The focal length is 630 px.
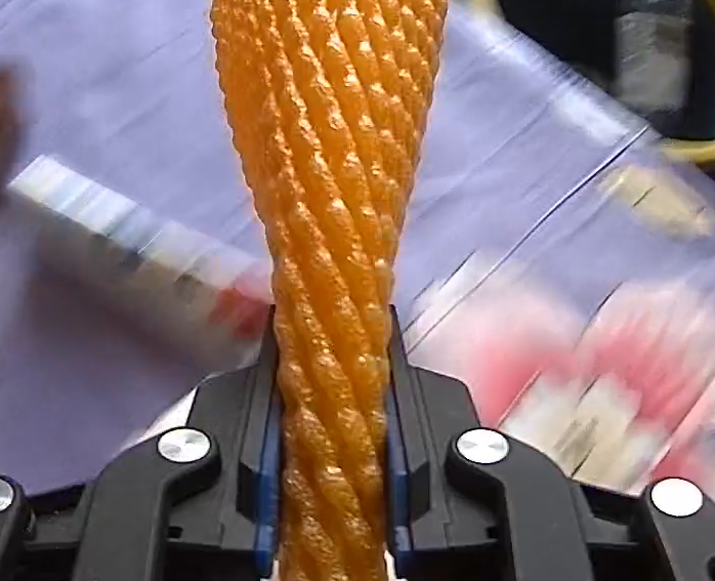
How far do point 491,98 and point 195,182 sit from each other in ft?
0.448

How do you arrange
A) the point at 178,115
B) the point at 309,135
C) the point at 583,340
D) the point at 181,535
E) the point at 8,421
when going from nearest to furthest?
the point at 181,535, the point at 309,135, the point at 8,421, the point at 583,340, the point at 178,115

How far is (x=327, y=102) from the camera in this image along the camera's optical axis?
0.099 m

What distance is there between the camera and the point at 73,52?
26.8 cm

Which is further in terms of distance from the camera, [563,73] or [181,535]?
[563,73]

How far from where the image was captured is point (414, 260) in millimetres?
241

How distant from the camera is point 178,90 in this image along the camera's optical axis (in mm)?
264

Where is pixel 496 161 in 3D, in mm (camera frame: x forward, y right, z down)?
(261, 60, -54)

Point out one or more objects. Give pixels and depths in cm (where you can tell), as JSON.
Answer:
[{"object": "orange foam net sleeve", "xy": [335, 137]}, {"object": "long white box", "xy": [140, 250], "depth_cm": 20.6}]

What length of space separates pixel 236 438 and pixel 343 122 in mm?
52

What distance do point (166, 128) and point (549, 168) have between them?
6.57 inches

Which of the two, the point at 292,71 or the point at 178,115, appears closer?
the point at 292,71

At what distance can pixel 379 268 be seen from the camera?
0.324 feet

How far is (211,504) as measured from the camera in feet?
0.241

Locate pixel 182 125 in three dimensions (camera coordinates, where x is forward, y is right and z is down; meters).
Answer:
(0.257, -0.075, -0.070)

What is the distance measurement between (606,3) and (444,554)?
51.2 centimetres

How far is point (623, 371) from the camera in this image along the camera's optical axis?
230mm

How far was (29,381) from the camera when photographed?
0.211 m
